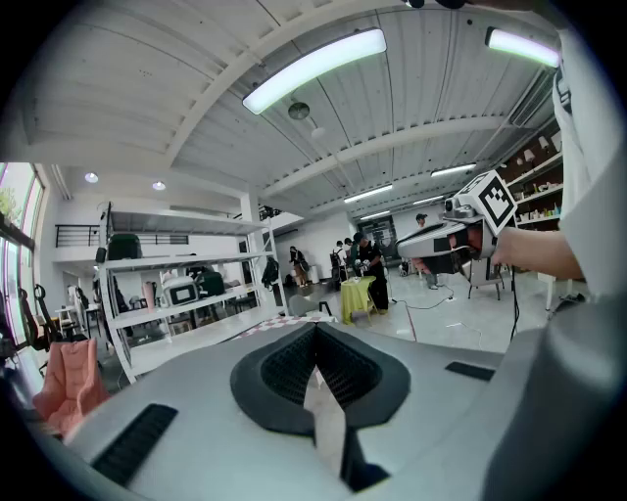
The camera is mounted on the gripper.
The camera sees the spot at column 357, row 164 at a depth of 2.67 metres.
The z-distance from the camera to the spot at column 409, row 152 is 2.31 metres.
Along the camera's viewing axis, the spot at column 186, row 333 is 1.26 metres out.
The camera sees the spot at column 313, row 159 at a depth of 2.33 metres.
